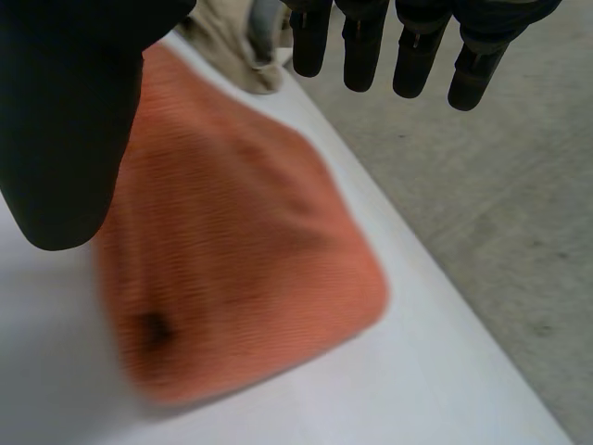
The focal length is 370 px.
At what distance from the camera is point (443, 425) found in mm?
296

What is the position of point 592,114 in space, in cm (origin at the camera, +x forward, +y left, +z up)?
(56.9, -47.1, 16.5)

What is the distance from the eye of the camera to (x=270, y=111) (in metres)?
0.534

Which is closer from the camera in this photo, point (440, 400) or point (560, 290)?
point (440, 400)

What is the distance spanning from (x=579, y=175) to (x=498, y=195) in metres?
0.116

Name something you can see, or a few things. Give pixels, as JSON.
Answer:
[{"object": "towel", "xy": [231, 260]}]

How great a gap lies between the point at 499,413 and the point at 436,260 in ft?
1.041

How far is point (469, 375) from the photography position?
0.413 meters

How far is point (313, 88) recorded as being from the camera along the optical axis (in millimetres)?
875

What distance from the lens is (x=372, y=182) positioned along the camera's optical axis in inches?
29.27

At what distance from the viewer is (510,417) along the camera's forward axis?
41.8 cm

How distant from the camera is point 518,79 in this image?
0.630 m

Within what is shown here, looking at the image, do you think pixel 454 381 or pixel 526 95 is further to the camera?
pixel 526 95

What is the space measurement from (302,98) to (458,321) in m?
0.538

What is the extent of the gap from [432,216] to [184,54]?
0.512 metres

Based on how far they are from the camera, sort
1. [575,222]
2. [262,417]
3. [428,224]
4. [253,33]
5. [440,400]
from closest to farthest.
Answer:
1. [262,417]
2. [440,400]
3. [253,33]
4. [575,222]
5. [428,224]

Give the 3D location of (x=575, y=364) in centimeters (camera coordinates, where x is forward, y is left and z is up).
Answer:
(55.8, -43.6, -22.4)

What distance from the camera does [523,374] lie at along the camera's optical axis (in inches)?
23.45
